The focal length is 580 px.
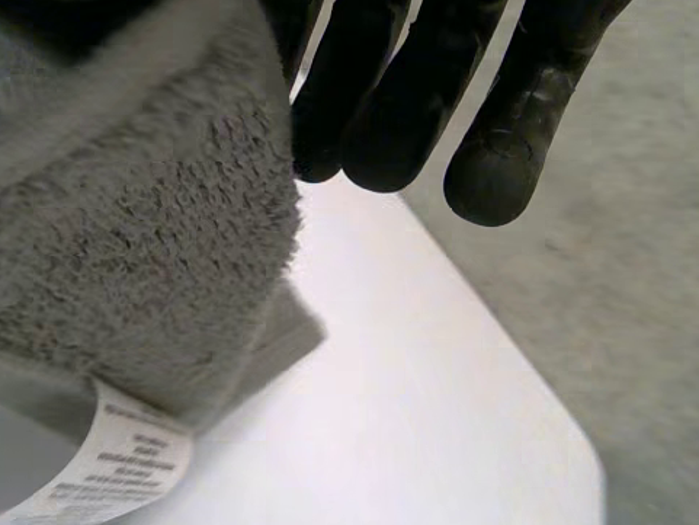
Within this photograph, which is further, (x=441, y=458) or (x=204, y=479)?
(x=441, y=458)

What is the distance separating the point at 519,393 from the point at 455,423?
6.81 inches

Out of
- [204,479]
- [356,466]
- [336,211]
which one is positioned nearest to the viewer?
[204,479]

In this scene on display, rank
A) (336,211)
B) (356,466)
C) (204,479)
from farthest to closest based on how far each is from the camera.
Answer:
1. (336,211)
2. (356,466)
3. (204,479)

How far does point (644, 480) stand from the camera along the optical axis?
0.715 m

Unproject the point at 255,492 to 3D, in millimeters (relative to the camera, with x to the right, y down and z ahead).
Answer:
(-51, 122, 308)

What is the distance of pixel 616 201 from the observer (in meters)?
0.640

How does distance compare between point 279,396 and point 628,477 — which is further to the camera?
point 628,477

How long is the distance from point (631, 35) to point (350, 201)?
1.089 ft

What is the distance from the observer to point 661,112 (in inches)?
23.57

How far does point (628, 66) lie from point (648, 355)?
1.046ft

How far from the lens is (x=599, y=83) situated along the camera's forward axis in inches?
24.12

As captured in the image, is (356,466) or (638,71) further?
(638,71)

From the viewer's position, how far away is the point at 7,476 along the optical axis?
0.734 ft

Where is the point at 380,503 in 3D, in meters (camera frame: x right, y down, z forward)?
(0.019, 0.152, 0.374)

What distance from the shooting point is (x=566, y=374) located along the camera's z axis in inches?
28.16

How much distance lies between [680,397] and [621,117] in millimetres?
320

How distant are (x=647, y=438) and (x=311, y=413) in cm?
50.5

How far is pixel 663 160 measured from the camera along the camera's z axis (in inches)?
24.07

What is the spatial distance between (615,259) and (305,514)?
482 mm

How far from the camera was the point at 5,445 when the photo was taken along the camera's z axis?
0.750 ft

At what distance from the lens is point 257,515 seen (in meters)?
0.301

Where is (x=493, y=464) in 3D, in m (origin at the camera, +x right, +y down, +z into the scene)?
(0.122, 0.172, 0.509)
